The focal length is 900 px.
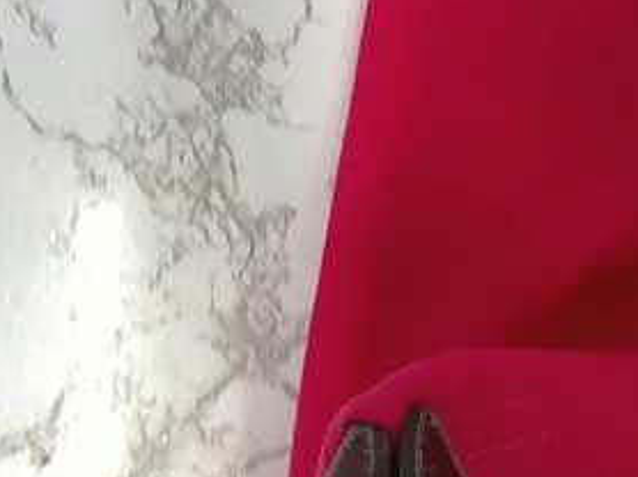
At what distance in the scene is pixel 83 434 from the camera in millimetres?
233

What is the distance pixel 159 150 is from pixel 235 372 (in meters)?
0.06

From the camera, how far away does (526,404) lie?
0.16m

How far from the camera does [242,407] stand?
23.2cm

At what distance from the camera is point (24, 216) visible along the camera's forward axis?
227mm

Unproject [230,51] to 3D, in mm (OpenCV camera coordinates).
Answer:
(-21, -44, 224)

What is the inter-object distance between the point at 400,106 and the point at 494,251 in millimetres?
42

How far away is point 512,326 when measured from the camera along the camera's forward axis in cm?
22.3

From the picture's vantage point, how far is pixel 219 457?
0.23 m

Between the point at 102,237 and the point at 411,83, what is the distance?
84 millimetres

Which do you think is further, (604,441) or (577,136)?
(577,136)

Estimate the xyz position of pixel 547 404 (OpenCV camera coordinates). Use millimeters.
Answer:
(43, 31, 164)

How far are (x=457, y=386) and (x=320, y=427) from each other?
7.6cm

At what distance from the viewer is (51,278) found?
22.9 centimetres

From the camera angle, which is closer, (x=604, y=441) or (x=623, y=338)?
(x=604, y=441)

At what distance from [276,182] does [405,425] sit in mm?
103

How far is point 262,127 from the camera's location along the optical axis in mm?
226

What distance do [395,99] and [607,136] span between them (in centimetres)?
5.2

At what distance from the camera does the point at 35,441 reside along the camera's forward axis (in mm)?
233

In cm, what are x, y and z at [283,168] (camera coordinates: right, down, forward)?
(-0.8, -1.7, 22.6)

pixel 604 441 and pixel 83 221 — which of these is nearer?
pixel 604 441
